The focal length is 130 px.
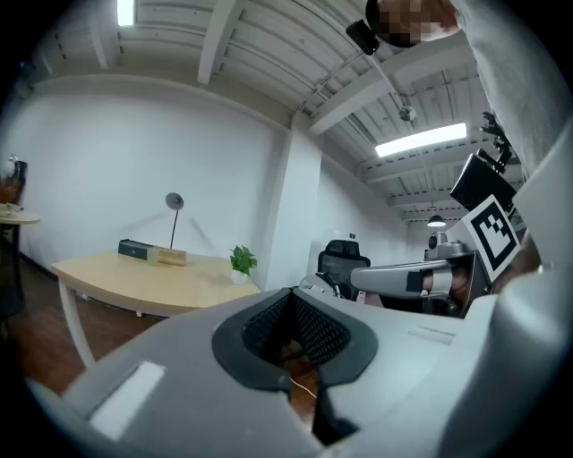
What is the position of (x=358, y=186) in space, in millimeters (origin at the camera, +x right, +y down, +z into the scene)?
(1599, -905, 2802)

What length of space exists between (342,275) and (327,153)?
1986 millimetres

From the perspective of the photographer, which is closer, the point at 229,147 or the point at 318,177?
the point at 229,147

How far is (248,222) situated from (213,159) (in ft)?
2.636

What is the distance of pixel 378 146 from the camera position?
4.702 feet

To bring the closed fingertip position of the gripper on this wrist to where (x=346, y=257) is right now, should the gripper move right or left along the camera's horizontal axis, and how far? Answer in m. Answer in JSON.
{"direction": "right", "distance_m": 0.561}

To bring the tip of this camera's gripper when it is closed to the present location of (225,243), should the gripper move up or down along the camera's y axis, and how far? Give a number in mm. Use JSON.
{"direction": "down", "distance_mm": 133}

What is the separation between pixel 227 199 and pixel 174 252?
0.809m

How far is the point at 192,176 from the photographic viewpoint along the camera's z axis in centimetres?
116.2

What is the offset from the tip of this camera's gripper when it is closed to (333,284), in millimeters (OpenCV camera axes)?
(293, 339, 721)

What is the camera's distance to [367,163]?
2.652 m

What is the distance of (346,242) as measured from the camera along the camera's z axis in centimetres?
125.8

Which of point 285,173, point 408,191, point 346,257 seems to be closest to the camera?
point 346,257

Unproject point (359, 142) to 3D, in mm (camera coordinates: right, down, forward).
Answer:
(1347, -1585, 2140)

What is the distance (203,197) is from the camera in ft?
4.043

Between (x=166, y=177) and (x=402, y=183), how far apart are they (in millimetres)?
4928

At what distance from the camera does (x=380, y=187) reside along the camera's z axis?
345.0cm

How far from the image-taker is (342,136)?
2.096 metres

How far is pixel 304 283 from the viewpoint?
36.47 inches

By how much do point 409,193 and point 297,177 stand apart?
13.954 feet

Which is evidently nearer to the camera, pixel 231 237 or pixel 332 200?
pixel 231 237

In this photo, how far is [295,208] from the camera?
1.544 meters

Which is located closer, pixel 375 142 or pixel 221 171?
pixel 221 171

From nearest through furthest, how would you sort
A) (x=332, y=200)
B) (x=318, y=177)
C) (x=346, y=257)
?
1. (x=346, y=257)
2. (x=318, y=177)
3. (x=332, y=200)

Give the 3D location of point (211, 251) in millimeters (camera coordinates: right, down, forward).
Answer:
(-783, 264, 1263)

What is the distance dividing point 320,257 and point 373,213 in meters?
2.698

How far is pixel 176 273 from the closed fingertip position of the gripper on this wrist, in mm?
815
